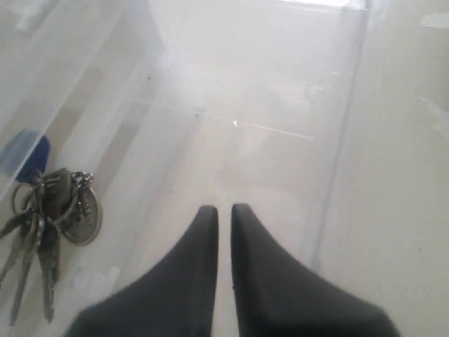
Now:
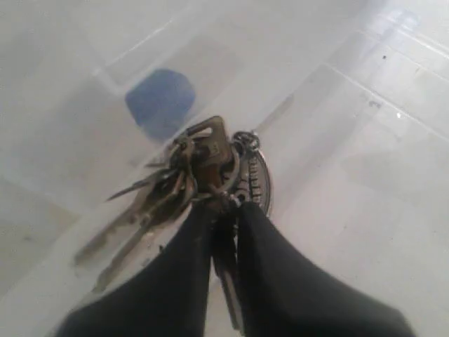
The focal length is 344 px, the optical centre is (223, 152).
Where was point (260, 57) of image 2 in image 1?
[132, 113]
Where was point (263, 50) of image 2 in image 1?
[133, 107]
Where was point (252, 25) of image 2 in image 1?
[119, 90]
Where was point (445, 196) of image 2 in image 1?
[285, 179]
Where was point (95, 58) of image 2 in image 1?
out of view
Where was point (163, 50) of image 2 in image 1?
[49, 130]
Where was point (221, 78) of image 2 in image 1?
[104, 140]
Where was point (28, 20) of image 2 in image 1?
out of view
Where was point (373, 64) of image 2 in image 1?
[217, 98]
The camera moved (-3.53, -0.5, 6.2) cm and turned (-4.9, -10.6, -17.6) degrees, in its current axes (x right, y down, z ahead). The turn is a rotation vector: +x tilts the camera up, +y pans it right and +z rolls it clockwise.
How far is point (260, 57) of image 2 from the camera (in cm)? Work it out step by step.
In image 1: (132, 113)
Lens distortion: small
Without the rotation = (132, 113) rotated by (4.9, 10.6, 17.6) degrees = (216, 69)
Parallax in x = 216 − 260 = -44 px
Pixels from centre = 216 − 223 = -7 px
Depth = (focal length × move right − pixels from centre × move ahead) / parallax = (344 × (-3.53) − (-7) × 6.2) / (-44) = (-1214.32 − (-43.4)) / (-44) = -1170.92 / (-44) = 26.6 cm
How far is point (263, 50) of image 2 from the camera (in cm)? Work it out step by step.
In image 1: (133, 107)
Lens distortion: small
Without the rotation = (133, 107) rotated by (4.9, 10.6, 17.6) degrees = (219, 63)
Parallax in x = 219 − 263 = -44 px
Pixels from centre = 219 − 223 = -4 px
Depth = (focal length × move right − pixels from centre × move ahead) / parallax = (344 × (-3.53) − (-4) × 6.2) / (-44) = (-1214.32 − (-24.8)) / (-44) = -1189.52 / (-44) = 27.0 cm
